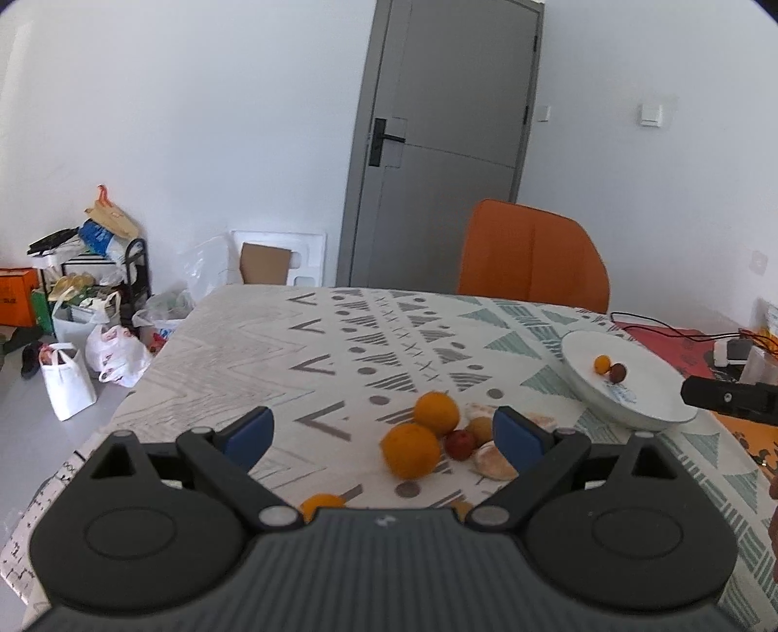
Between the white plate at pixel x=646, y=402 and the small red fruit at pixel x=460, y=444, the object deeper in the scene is the white plate.
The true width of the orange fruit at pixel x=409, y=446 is 1.5in.
